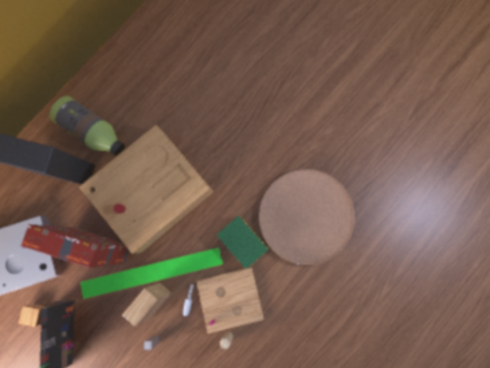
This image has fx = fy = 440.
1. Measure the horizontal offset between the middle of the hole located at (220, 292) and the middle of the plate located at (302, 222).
~22.7 centimetres
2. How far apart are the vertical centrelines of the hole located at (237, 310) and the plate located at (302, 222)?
~23.1 centimetres
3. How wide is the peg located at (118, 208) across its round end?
~1.8 centimetres
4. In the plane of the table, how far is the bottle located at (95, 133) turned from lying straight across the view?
~35 deg
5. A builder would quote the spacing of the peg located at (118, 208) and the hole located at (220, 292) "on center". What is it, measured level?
~24.8 centimetres
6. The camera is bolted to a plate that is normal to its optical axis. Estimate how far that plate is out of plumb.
~81 deg
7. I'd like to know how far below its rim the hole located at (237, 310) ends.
~0.4 centimetres
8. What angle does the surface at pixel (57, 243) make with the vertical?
~90 deg
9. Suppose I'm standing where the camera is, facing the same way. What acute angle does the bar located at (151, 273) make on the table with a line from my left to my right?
~13 deg
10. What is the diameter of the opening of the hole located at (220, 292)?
~2.0 centimetres
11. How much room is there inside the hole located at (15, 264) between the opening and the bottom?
~0.7 centimetres
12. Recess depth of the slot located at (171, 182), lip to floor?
~0.9 centimetres
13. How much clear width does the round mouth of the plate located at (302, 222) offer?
~18.9 centimetres
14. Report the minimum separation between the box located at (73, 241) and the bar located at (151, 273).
~1.5 centimetres
